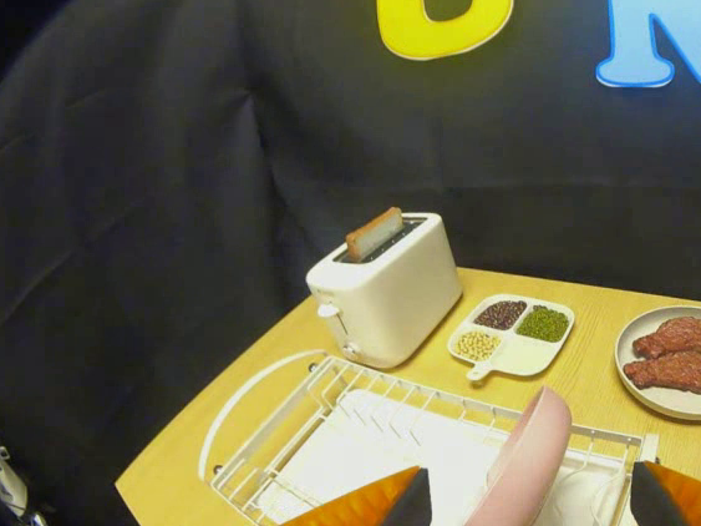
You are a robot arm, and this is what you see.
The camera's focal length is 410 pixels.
(1) camera to point x=221, y=449 longer than camera to point x=386, y=52?
Solution: No.
(2) I'd like to know which is nearer the camera: point x=410, y=332 or point x=536, y=350. Tell me briefly.
Solution: I'd say point x=536, y=350.
(3) Would you say point x=494, y=28 is behind point x=472, y=100, depth-wise, from the camera's view?
Solution: No.
(4) Point x=478, y=293 is how far from the camera? Round it. Tell me briefly.
Solution: 70 centimeters or so.
